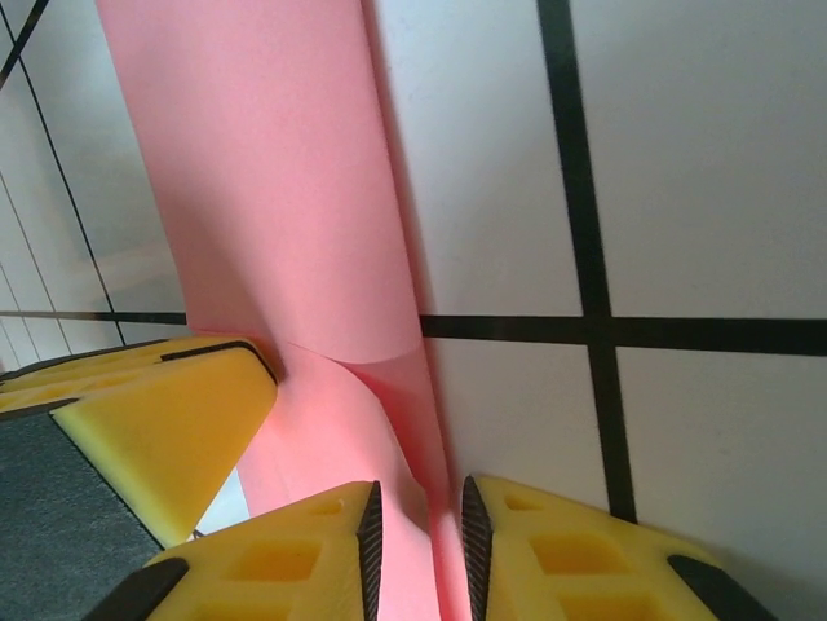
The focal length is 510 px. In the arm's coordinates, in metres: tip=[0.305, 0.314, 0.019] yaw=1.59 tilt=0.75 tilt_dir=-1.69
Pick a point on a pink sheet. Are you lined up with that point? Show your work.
Pink sheet: pixel (251, 96)
Where the gripper would land if lowered straight down: (440, 491)
Offset right in the image ≈ -0.048 m
Offset up in the image ≈ 0.070 m
Image right, in the arm's axes = (cos(yaw), sin(yaw)) = (cos(1.59), sin(1.59)) = (-0.019, 1.000)
Image up, in the arm's axes = (-sin(yaw), cos(yaw)) = (-1.000, -0.019)
Move = offset right × image right + offset up × image up = -0.048 × (-0.019, 1.000) + 0.070 × (-1.000, -0.019) = (-0.069, -0.049) m
Goal = tip + move = (0.305, 0.314) + (-0.069, -0.049) = (0.236, 0.265) m
Length of the move = √((-0.069)² + (-0.049)²) = 0.085 m
Lined up (within 0.02 m)? 0.085 ≥ 0.02, so no
